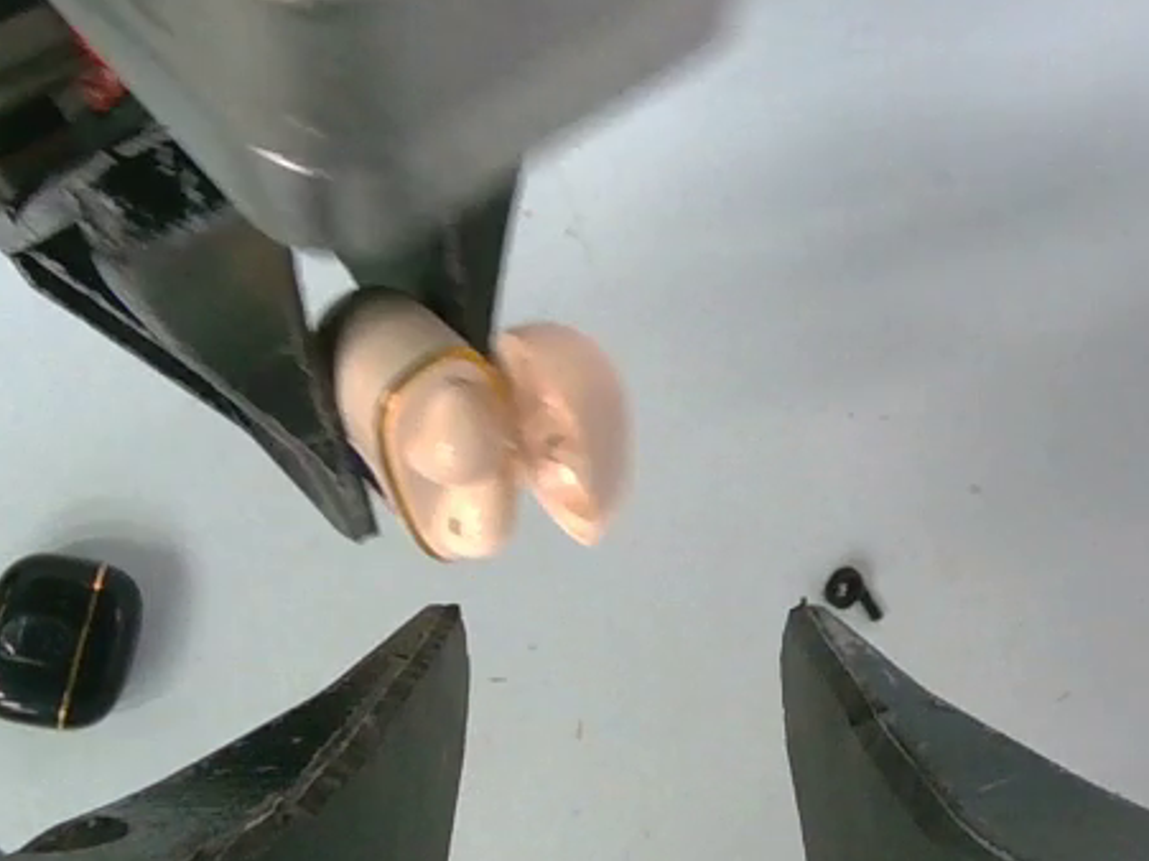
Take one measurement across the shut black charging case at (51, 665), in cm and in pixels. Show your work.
Physical size ≈ 5.3 cm
Opposite edges: (37, 728), (76, 559)
Size in the image = √((76 − 37)² + (728 − 559)²) = 173 px
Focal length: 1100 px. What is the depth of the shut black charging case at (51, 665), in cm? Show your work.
Distance = focal length × physical size / size in the image = 1100 × 5.3 / 173 = 33.7 cm
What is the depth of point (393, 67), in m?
0.060
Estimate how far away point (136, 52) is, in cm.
7.1
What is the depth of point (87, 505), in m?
0.361
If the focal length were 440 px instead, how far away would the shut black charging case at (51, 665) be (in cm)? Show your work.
Distance = focal length × physical size / size in the image = 440 × 5.3 / 173 = 13.5 cm
